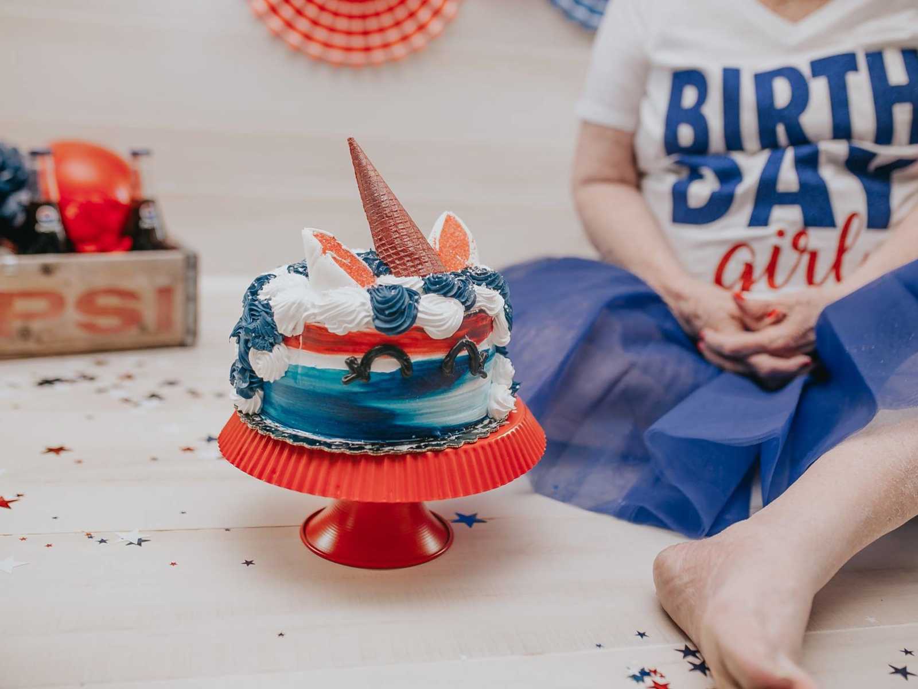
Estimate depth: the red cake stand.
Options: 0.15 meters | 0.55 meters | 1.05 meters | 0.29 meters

1.05 meters

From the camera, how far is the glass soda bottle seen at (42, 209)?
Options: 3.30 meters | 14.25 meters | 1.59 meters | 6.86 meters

1.59 meters

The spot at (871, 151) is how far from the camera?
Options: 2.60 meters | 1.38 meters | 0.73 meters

1.38 meters

